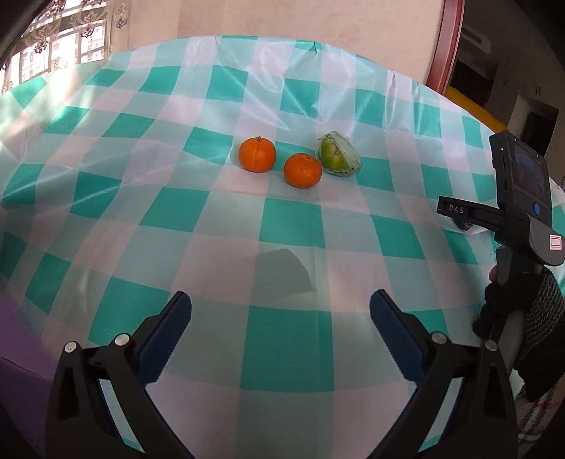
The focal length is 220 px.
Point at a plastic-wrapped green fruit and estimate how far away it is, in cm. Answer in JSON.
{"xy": [338, 156], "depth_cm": 24.1}
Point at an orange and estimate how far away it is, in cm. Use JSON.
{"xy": [303, 169], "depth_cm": 21.8}
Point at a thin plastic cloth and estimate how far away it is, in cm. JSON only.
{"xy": [128, 201], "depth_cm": 18.8}
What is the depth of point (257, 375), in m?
0.11
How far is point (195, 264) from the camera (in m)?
0.15
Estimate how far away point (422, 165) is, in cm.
27.8
